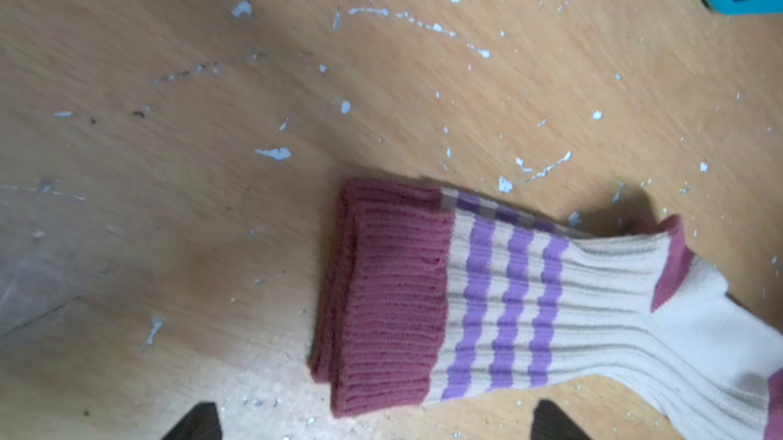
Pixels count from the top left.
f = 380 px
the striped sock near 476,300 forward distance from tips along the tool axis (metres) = 0.07
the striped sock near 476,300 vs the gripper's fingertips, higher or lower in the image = higher
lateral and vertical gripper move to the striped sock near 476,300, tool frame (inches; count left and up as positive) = [-2, -1]
